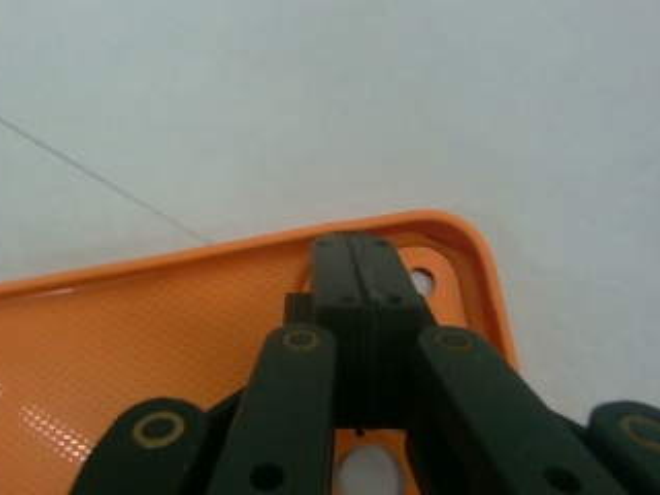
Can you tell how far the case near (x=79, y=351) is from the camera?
Its depth is about 115 mm.

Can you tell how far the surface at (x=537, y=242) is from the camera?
Its depth is about 115 mm.

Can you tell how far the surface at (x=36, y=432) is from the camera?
Its depth is about 111 mm.

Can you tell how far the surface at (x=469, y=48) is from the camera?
Its depth is about 126 mm.

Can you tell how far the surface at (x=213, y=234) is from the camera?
Its depth is about 120 mm.

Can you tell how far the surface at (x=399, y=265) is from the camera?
Its depth is about 87 mm.

